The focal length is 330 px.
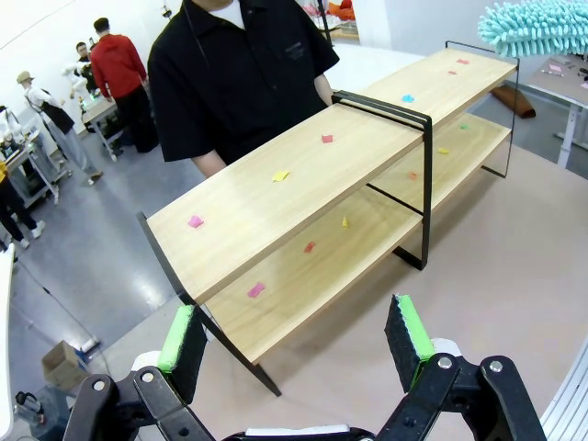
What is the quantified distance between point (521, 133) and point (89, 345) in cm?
342.8

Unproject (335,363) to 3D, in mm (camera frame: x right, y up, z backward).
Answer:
(80, -262, -593)

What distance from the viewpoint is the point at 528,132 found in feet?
6.831

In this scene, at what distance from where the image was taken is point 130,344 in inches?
68.27

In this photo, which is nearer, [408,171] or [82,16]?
[408,171]

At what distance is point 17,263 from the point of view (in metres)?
2.751

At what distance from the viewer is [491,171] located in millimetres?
837

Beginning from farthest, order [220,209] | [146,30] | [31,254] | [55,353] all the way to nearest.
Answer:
[146,30] → [31,254] → [55,353] → [220,209]

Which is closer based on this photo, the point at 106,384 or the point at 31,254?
the point at 106,384

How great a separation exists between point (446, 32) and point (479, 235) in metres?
2.133

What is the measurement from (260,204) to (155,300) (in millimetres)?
1786

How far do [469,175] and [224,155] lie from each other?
0.560 m

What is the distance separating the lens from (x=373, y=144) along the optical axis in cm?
46.1

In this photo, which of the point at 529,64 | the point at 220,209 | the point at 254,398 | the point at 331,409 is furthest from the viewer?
the point at 529,64

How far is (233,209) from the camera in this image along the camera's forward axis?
433 millimetres

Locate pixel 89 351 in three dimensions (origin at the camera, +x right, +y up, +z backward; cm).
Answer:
(-131.3, -81.0, -175.9)

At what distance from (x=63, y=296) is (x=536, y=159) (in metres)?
3.012

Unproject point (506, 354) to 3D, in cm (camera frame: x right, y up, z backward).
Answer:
(39.8, -24.1, -50.2)

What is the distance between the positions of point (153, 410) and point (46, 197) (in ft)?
15.950

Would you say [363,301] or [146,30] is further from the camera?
[146,30]

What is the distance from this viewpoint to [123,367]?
1631 millimetres

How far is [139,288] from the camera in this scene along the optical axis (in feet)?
6.698

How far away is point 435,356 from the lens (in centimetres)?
9.3
